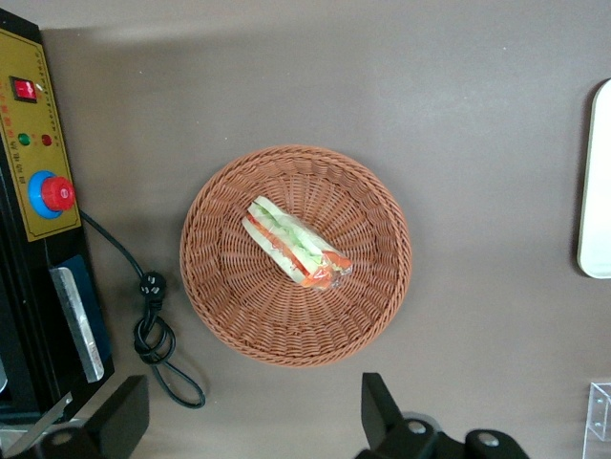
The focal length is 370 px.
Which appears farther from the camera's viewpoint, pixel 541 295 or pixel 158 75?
pixel 541 295

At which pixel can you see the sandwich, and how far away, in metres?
[297,242], 0.420 metres

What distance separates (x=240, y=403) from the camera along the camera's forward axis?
1.918ft

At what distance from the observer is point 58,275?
1.477 ft

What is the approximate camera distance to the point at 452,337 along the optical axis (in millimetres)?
551

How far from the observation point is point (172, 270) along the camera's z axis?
543 mm

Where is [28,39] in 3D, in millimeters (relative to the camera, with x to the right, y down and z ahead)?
(-342, -237, 452)

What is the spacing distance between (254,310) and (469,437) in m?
0.452

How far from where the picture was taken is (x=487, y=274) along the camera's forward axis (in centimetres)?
53.1

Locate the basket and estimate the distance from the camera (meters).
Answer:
(221, 288), 0.524 meters

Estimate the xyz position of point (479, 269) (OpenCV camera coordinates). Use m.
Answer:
(0.246, 0.050, 0.529)

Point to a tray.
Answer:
(597, 183)

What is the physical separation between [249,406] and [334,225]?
32.4 cm

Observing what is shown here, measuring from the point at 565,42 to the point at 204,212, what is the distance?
507mm

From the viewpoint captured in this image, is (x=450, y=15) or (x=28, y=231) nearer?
(x=28, y=231)

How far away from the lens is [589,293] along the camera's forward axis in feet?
1.744

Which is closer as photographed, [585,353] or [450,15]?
[450,15]

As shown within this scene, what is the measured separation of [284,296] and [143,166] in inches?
10.54

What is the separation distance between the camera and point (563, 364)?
0.555m

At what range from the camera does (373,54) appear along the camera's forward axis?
1.563 ft
